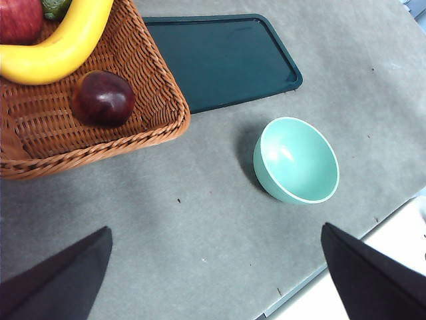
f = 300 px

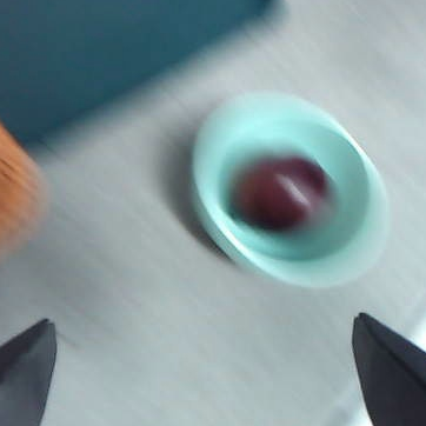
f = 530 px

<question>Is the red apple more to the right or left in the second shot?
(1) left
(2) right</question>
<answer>2</answer>
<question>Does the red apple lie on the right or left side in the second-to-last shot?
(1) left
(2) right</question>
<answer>1</answer>
